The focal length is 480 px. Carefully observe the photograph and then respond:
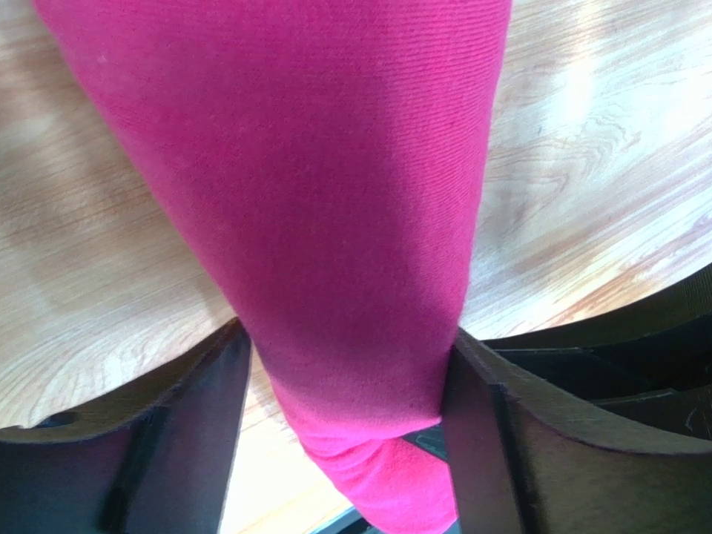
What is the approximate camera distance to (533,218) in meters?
0.229

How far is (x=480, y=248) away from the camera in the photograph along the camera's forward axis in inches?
8.62

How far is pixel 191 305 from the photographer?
0.507 ft

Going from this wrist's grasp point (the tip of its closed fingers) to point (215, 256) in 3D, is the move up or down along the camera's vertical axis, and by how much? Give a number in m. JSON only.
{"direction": "up", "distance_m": 0.023}

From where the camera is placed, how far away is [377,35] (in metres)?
0.086

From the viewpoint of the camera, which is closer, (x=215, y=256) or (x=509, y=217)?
(x=215, y=256)

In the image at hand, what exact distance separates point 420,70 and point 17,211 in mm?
100

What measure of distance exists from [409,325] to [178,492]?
65 mm

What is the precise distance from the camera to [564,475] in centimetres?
6.4

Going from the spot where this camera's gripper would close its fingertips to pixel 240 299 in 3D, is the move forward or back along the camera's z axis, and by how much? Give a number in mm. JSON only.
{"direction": "back", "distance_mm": 29}

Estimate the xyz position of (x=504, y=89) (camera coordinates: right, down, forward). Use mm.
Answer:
(54, -65, 177)

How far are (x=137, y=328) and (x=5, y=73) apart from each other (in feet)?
0.254

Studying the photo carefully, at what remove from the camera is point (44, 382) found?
0.141 meters

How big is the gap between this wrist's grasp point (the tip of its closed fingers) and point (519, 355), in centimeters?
7.2

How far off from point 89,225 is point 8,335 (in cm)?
3.9

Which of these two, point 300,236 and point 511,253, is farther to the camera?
point 511,253

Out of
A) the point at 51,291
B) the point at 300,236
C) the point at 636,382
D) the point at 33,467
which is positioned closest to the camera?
the point at 33,467

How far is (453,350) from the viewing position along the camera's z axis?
0.128 metres

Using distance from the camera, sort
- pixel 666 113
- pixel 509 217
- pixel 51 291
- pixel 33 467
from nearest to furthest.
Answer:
pixel 33 467 → pixel 51 291 → pixel 509 217 → pixel 666 113

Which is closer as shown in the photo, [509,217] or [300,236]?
[300,236]

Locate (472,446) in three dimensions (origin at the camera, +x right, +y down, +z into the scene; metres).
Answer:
(0.026, 0.040, 0.108)

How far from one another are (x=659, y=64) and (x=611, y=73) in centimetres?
3.5

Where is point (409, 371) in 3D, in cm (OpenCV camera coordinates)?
(1.4, 2.9, 13.2)

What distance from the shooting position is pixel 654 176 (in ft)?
0.881

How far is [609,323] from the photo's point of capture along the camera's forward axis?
0.172 m

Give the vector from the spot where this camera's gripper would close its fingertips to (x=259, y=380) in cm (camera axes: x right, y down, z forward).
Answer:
(-3.4, 2.4, 4.0)

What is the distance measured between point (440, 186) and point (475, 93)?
2.0 cm
